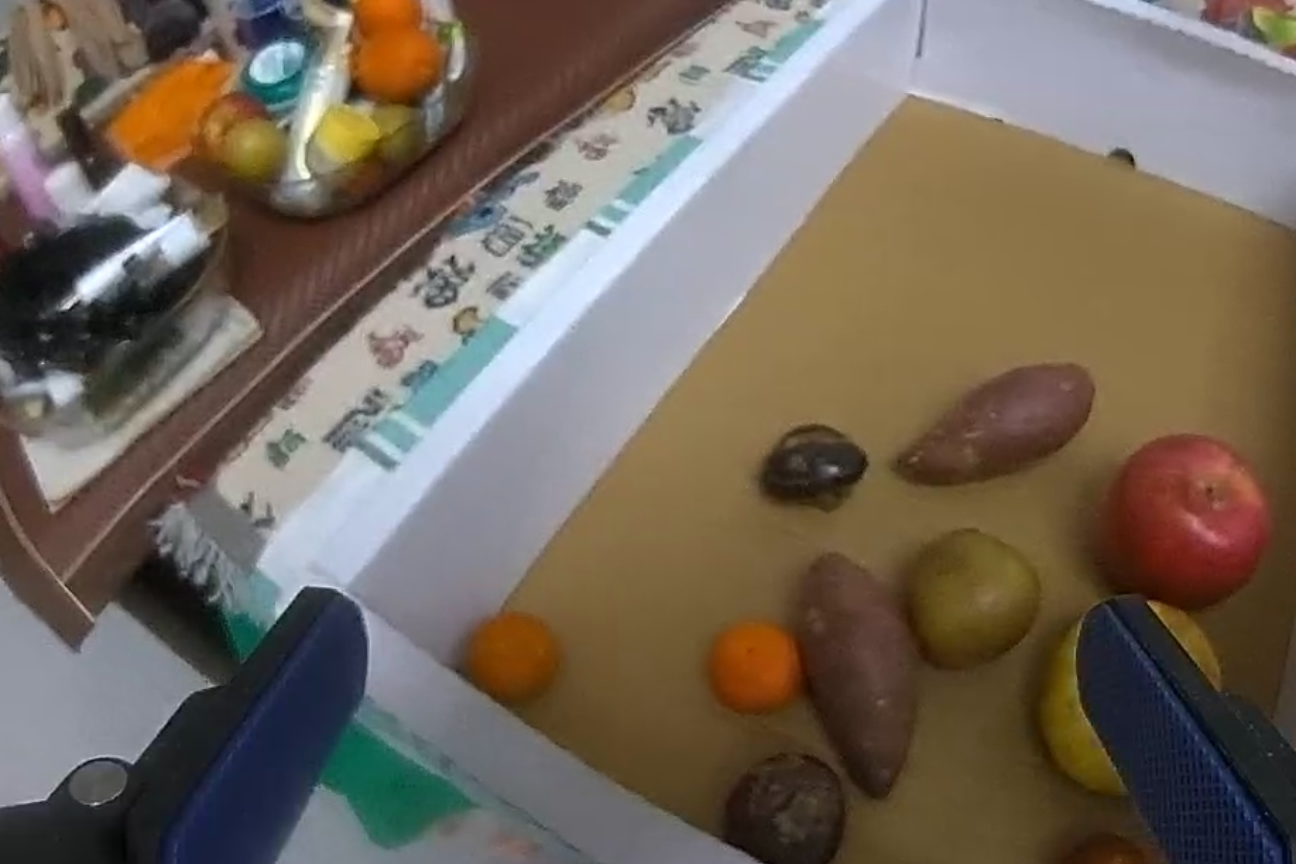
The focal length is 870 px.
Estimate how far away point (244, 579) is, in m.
0.351
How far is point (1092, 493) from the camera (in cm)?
34.3
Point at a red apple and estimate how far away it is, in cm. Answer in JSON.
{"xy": [1186, 508], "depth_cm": 27.5}
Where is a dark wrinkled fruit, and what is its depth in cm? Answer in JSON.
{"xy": [816, 463], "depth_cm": 33.5}
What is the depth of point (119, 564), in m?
0.471
